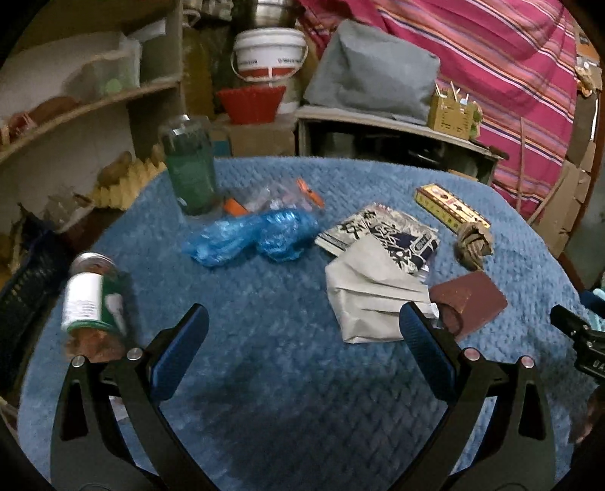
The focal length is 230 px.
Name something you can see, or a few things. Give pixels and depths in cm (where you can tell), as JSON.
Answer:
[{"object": "red basin", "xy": [252, 102], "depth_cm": 61.5}, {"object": "blue cloth-covered table", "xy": [303, 397], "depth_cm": 12.6}, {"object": "can", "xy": [91, 298]}, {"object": "grey crumpled paper", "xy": [367, 298], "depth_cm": 16.0}, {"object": "crumpled blue plastic bag", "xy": [250, 238], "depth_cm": 21.3}, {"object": "printed black-and-white packet", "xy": [386, 234], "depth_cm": 22.3}]

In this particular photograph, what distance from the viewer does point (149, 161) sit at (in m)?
0.641

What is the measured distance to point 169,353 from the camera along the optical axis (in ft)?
0.224

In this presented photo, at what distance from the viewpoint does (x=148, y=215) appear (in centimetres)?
28.0

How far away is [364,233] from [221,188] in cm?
22.0

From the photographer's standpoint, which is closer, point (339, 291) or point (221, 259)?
point (339, 291)

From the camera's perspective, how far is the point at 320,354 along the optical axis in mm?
152

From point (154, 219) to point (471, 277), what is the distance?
15.17 inches

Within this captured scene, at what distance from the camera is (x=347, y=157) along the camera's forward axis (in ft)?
2.718

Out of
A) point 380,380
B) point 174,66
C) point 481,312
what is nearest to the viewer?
point 380,380

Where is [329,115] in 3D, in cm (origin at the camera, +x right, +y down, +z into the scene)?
(8.7, -40.2, 67.0)

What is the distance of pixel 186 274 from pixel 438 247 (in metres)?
0.275

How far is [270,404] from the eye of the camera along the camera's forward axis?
0.397ft

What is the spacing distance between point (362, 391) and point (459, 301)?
0.112 metres

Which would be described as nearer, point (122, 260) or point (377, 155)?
point (122, 260)

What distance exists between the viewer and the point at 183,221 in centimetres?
26.8

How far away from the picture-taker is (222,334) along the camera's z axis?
16.0 cm

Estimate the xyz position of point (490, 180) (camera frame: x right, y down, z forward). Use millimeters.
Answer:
(707, -226, 644)
